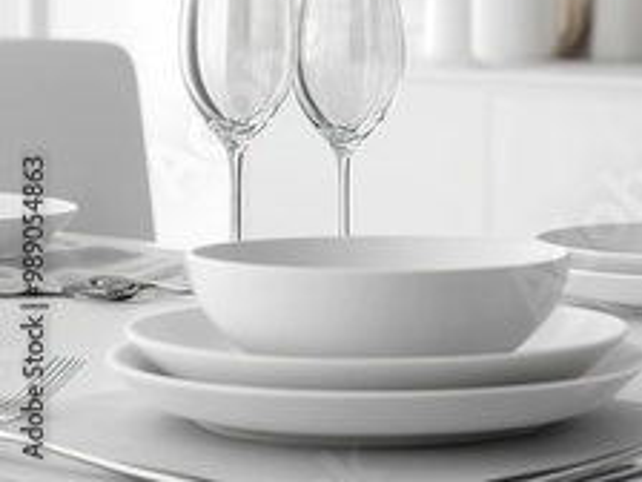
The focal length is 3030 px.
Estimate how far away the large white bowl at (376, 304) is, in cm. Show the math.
Endpoints: (188, 280), (566, 280)
Physical size ≈ 17.5 cm
Size in pixels = 566 − 188 = 378 px
Depth = focal length × physical size / size in pixels = 3030 × 17.5 / 378 = 140.3 cm
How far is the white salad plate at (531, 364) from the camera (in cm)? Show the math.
Endpoints: (128, 342), (623, 342)
Physical size ≈ 22.9 cm
Size in pixels = 623 − 128 = 495 px
Depth = focal length × physical size / size in pixels = 3030 × 22.9 / 495 = 140.2 cm
